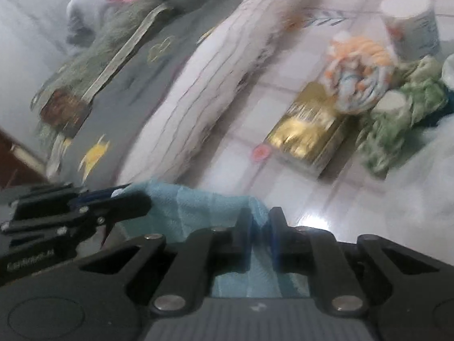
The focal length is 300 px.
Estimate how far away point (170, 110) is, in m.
0.330
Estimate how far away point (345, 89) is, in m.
0.216
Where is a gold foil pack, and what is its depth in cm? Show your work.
Position in the image: (311, 129)
Edge pixels: (287, 109), (338, 147)
Span in the image = √((338 − 287)² + (147 − 109)²) = 64 px
Actual span ≈ 5.9 cm
Depth = focal length × actual span / span in the image = 300 × 5.9 / 64 = 27.7 cm
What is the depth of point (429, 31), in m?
0.221
